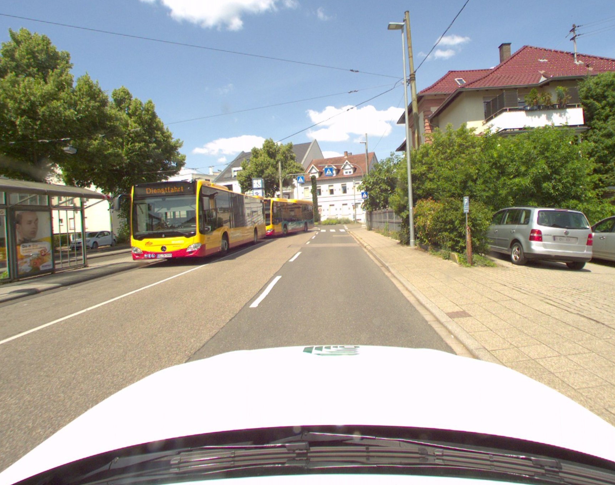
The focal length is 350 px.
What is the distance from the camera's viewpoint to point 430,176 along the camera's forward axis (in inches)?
513

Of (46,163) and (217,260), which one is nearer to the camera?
(217,260)

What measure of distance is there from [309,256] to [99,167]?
71.3 ft

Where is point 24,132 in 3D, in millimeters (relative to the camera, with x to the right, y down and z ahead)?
(-14963, -5805, 18915)

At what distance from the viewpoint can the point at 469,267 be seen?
856 centimetres

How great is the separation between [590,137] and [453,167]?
23.6 feet

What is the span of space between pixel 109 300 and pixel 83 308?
2.29ft

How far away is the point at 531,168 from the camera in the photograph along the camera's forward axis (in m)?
12.0

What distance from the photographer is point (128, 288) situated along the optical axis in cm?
857

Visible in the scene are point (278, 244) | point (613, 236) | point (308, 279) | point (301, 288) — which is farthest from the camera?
point (278, 244)

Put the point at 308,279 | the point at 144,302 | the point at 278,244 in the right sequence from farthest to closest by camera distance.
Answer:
the point at 278,244 > the point at 308,279 > the point at 144,302

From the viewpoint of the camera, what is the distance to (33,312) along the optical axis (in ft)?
22.1

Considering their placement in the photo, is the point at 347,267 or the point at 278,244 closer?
the point at 347,267

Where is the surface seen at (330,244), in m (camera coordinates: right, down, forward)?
(1.23, 0.08, 18.41)

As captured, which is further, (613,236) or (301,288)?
(613,236)

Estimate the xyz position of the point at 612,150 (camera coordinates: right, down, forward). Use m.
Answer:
(13.00, -3.84, 13.78)

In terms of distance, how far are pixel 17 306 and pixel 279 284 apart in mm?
5233

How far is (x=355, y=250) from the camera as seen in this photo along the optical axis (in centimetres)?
1508

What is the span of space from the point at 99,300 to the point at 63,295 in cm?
136

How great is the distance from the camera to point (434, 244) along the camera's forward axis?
1201 centimetres

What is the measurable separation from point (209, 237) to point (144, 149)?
20.8 m

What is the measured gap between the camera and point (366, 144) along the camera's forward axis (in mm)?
34666

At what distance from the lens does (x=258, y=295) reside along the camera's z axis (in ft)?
23.0
